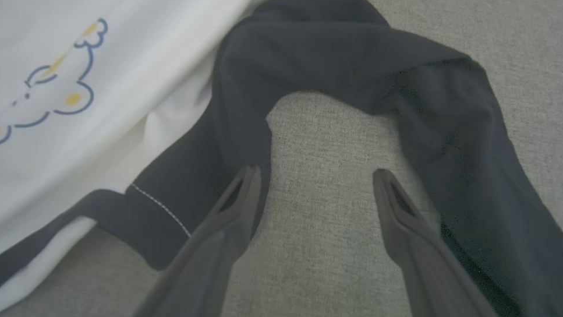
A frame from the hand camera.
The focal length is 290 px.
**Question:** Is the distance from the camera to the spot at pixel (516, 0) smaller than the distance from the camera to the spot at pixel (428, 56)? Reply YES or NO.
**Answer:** NO

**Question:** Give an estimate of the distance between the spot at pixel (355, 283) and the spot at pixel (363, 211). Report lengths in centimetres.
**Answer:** ~3.5 cm

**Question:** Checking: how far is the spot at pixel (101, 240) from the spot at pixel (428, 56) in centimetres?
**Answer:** ~19.9 cm

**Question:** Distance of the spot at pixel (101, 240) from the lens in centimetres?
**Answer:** ~15.6 cm

